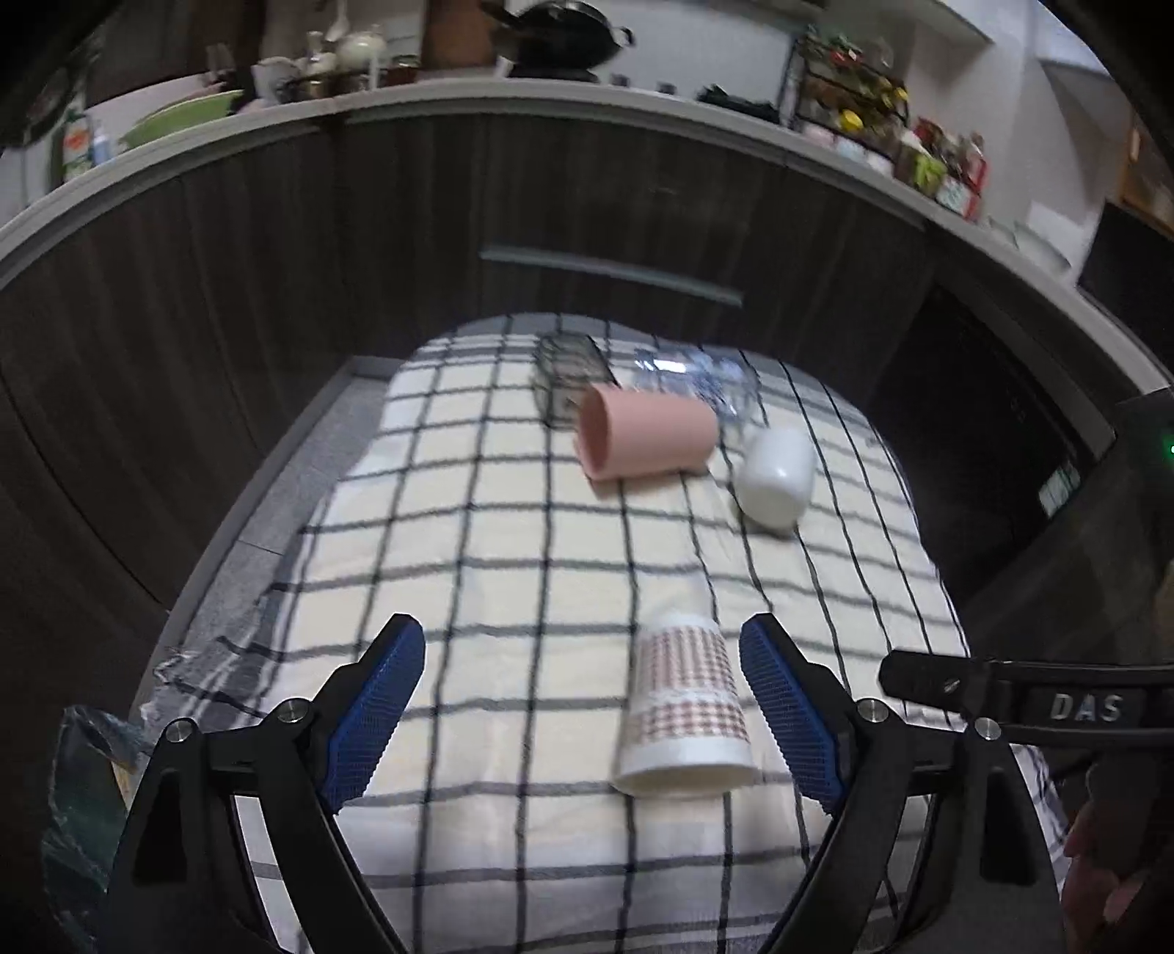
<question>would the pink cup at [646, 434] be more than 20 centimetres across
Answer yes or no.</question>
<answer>No</answer>
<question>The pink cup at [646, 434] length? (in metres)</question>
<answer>0.122</answer>
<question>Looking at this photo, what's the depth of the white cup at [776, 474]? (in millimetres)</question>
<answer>327</answer>
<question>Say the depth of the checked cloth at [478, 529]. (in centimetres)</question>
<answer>32.1</answer>
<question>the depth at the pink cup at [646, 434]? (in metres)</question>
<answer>0.335</answer>
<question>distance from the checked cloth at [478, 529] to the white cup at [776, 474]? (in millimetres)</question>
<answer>230</answer>
